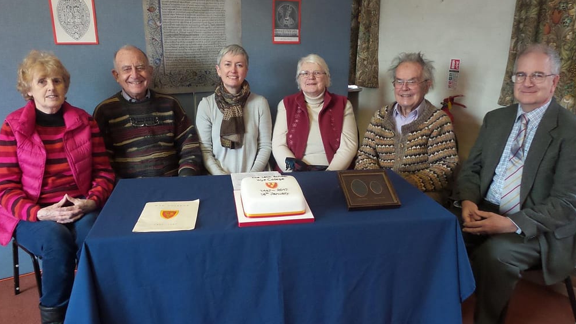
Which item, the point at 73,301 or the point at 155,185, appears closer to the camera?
the point at 73,301

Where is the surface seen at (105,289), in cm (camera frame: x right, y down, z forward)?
(-54, 38, 116)

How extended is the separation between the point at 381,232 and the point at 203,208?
60cm

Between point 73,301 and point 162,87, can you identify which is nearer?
point 73,301

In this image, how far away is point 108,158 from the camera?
200cm

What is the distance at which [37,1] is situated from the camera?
6.63 ft

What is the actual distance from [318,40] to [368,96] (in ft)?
4.36

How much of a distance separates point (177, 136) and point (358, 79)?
6.94 ft

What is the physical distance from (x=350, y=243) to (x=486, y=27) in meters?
2.16

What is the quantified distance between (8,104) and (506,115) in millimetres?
2565

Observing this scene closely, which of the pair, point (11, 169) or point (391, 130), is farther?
point (391, 130)

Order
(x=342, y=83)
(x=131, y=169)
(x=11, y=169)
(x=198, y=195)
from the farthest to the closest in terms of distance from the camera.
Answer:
(x=342, y=83) → (x=131, y=169) → (x=11, y=169) → (x=198, y=195)

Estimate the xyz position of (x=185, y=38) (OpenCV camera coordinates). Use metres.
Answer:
(-0.63, -0.76, 2.39)

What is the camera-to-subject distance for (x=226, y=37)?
8.19ft

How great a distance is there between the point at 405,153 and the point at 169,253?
1.40 meters

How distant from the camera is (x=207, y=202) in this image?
1.37 meters

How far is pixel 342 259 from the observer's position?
4.14 feet

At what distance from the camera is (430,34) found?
10.2ft

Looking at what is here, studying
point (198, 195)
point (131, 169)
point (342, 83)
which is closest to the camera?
point (198, 195)

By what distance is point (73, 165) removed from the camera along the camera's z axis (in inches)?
71.3

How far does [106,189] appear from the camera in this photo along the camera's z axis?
6.28 ft

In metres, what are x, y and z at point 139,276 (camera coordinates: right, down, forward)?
(-0.45, 0.34, 1.17)

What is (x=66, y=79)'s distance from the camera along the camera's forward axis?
1847 mm
